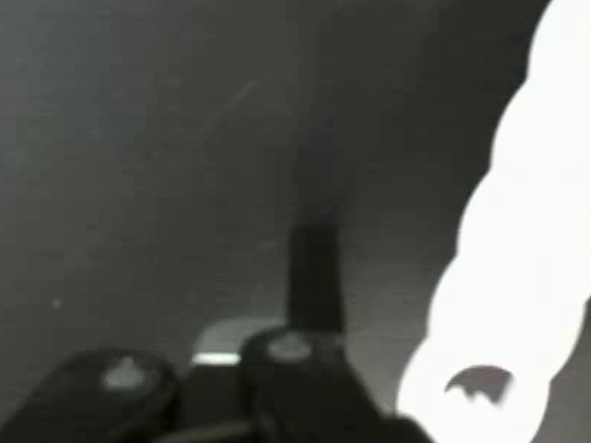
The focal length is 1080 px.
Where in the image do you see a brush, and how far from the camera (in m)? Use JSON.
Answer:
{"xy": [547, 219], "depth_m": 0.164}

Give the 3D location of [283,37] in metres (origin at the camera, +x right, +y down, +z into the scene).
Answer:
(-0.002, -0.028, 0.159)

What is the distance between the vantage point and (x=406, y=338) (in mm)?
182

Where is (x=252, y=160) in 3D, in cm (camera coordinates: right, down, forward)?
(-0.7, -1.0, 16.8)

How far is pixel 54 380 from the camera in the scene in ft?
0.39

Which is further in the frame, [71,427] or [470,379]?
[470,379]

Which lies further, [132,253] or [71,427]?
[132,253]

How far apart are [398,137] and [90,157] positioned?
4.8cm

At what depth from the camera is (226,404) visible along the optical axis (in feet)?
0.41

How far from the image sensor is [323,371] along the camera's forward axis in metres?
0.12

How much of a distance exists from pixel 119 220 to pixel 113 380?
0.198 ft

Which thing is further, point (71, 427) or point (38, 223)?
point (38, 223)

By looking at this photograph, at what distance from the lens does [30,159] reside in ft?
0.55

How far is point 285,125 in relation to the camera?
165 millimetres

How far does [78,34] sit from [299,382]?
0.07 metres

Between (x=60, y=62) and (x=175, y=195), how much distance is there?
2.7 centimetres

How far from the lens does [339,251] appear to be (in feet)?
0.57

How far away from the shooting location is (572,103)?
0.16 metres
